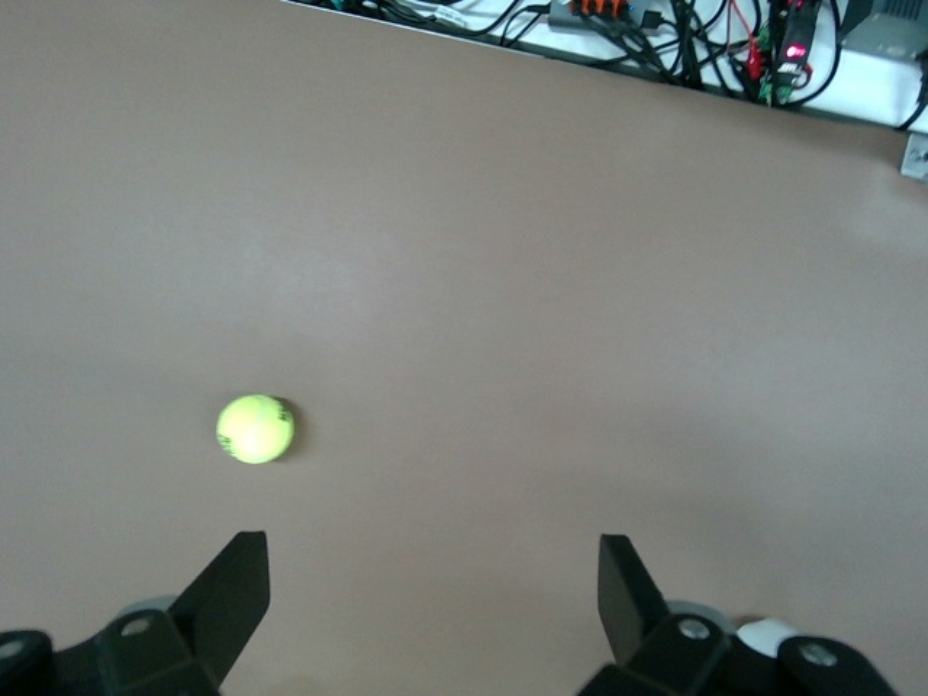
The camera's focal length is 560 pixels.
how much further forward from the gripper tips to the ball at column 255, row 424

Approx. 379 mm.

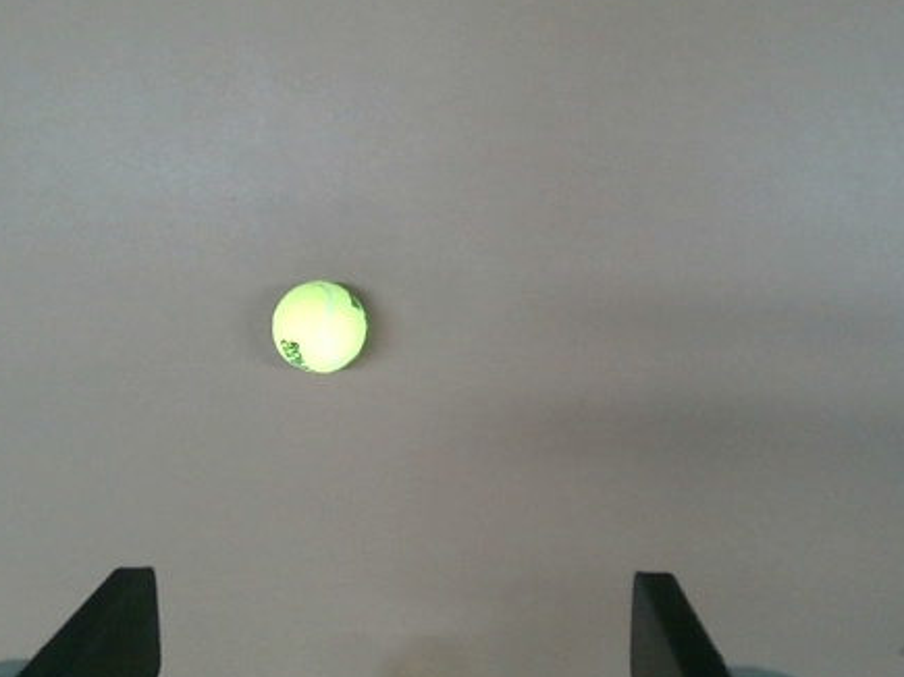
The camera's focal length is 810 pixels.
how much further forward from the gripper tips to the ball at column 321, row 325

Approx. 419 mm.

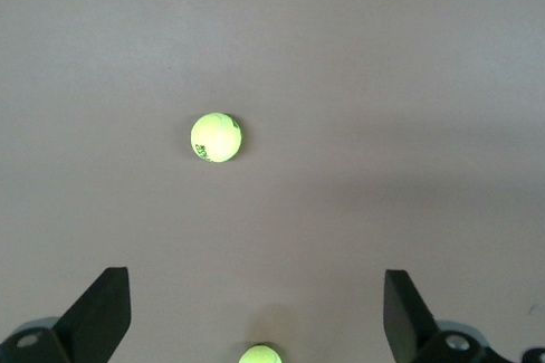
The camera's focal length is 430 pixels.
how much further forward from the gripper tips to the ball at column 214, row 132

Approx. 419 mm.

